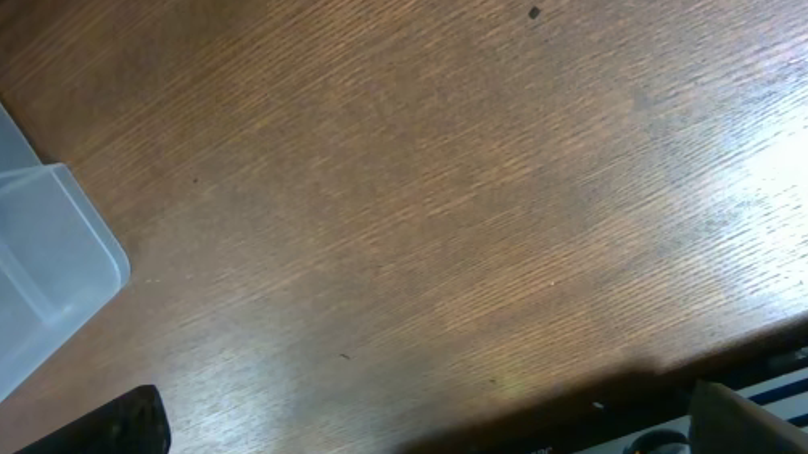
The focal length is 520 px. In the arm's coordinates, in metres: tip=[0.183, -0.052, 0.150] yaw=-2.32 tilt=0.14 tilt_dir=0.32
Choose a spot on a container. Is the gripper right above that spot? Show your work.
Container: pixel (15, 256)
Going straight down, the gripper lands at: (461, 177)
Error right in the picture ≈ -0.251 m
Error up in the picture ≈ -0.057 m
Picture right, in the arm's axes = (cos(yaw), sin(yaw)) = (cos(-2.32), sin(-2.32)) = (-0.681, -0.732)
Picture up, in the arm's axes = (-sin(yaw), cos(yaw)) = (0.732, -0.681)
Move = error right · picture right + error up · picture up = -0.251 · (-0.681, -0.732) + (-0.057) · (0.732, -0.681) = (0.129, 0.223) m
Target = tip + move = (0.183, -0.052) + (0.129, 0.223) = (0.312, 0.171) m
Length of the move = √(0.129² + 0.223²) = 0.258 m
Lined up (within 0.02 m)? 0.258 ≥ 0.02, so no
